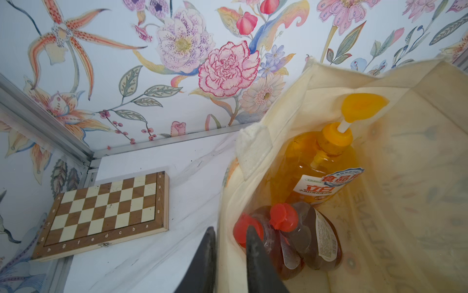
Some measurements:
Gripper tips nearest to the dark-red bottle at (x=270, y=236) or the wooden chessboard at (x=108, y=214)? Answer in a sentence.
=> Of the dark-red bottle at (x=270, y=236) and the wooden chessboard at (x=108, y=214), the one closer to the gripper's fingertips is the dark-red bottle.
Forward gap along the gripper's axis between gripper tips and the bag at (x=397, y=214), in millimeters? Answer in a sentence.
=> The approach-axis offset between the TCP and the bag at (x=397, y=214) is 79 mm.
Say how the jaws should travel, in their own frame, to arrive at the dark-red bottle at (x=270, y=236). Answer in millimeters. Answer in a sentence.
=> The hand-frame displacement from the fingertips to the dark-red bottle at (x=270, y=236) is 49 mm to the right, 104 mm down and 72 mm forward.
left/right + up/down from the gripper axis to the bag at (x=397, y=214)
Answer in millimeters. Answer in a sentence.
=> In gripper coordinates, pointing the fingers straight at the bag at (x=397, y=214) calls for a shift of 202 mm to the right and 75 mm down.
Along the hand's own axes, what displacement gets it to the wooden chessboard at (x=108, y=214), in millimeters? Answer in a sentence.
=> Using the gripper's own axes, the move from the fingertips to the wooden chessboard at (x=108, y=214) is 259 mm to the left, 192 mm down and 181 mm forward.
